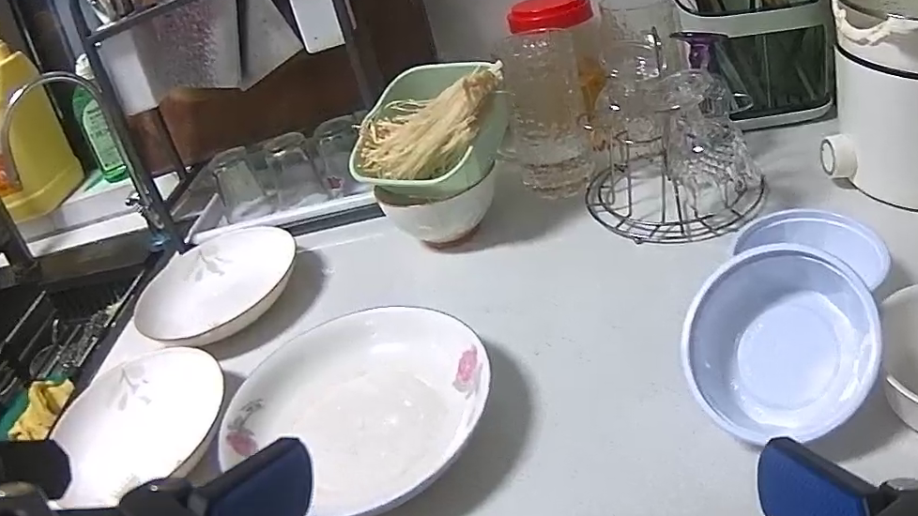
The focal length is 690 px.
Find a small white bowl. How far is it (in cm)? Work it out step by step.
Position in the image: (438, 223)
Endpoints: (392, 220), (491, 202)
Apparent size = sqrt((491 - 392)**2 + (220 - 202)**2) = 101 px
True size ~ 9.1 cm
Distance from the camera = focal length * true size / apparent size = 690 * 9.1 / 101 = 62.2 cm
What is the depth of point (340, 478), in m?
0.430
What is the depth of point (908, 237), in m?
0.521
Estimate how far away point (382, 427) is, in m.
0.464
